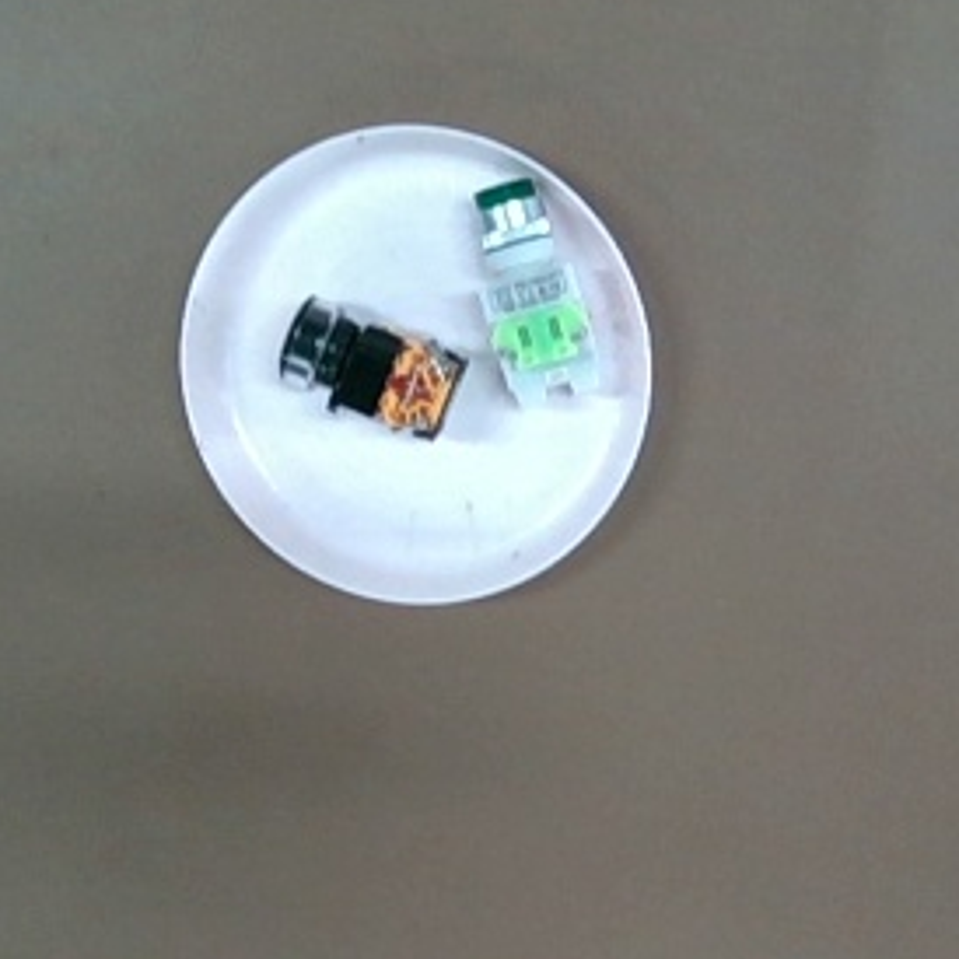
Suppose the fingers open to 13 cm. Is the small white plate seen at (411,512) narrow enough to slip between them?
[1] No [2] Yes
1

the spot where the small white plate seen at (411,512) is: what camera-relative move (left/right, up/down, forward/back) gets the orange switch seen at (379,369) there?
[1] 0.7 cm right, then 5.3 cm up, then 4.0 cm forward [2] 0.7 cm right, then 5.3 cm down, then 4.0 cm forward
2

